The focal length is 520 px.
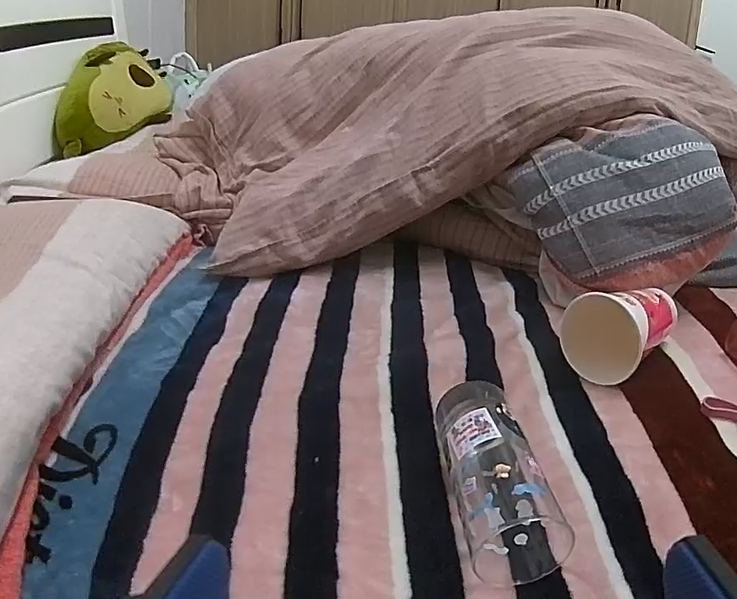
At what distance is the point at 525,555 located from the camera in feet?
0.922

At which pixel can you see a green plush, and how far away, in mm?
(112, 100), 971 mm

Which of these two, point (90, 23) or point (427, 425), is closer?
point (427, 425)

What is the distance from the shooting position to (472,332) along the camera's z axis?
0.498 meters

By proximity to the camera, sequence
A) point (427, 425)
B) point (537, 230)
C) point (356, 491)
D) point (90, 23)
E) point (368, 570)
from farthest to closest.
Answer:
point (90, 23), point (537, 230), point (427, 425), point (356, 491), point (368, 570)

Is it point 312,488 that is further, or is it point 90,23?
point 90,23

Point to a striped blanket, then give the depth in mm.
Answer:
[315,493], 327 mm

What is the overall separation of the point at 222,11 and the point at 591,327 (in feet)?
6.879

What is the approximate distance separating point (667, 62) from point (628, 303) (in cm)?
53.6

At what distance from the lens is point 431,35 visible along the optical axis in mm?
695

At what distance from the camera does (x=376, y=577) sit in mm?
269

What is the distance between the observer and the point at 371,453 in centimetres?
36.1

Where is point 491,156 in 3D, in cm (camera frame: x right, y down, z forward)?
(13.8, -17.2, 58.5)

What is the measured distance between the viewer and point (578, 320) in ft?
1.402

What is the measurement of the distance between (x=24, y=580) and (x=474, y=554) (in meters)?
0.301

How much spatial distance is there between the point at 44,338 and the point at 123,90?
856 millimetres

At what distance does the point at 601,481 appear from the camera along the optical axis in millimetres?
324

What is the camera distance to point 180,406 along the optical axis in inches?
15.97

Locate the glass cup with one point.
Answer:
(505, 485)

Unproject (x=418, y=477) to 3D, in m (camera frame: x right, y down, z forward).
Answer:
(0.033, 0.122, 0.340)
